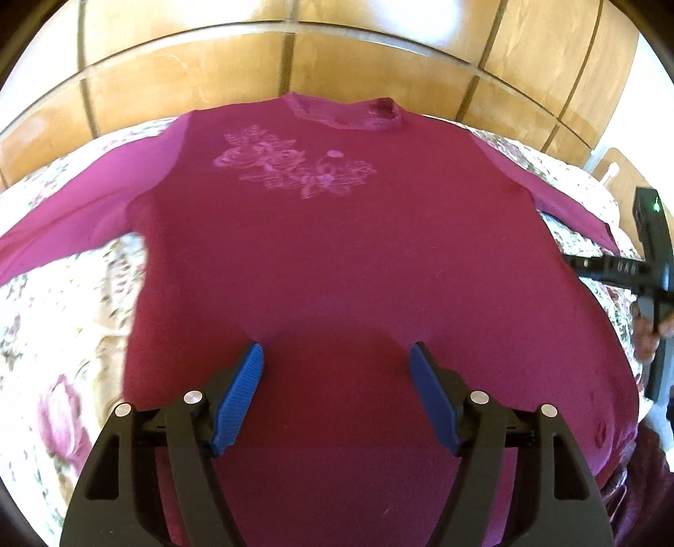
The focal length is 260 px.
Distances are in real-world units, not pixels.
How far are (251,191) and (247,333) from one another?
0.105 meters

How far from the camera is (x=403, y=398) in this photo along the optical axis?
0.359 feet

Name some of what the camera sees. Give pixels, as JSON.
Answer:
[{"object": "floral bedspread", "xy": [63, 337]}]

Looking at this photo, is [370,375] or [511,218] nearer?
[370,375]

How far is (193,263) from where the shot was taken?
0.131 metres

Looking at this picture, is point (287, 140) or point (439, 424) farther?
point (287, 140)

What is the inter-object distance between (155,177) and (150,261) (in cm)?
9.1

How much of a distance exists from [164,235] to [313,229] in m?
0.098

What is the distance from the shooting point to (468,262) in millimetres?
162

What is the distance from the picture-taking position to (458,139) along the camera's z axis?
276 mm

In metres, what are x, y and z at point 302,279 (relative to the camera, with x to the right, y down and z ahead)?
(-0.018, 0.001, 0.136)

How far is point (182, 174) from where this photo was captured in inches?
6.75

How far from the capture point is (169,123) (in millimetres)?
245

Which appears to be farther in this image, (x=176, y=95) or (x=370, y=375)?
(x=176, y=95)

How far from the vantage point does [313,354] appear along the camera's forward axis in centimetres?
11.7

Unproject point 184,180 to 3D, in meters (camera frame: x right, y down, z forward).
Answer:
(-0.120, -0.077, 0.168)

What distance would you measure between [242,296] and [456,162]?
24.9 cm

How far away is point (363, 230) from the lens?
0.536ft
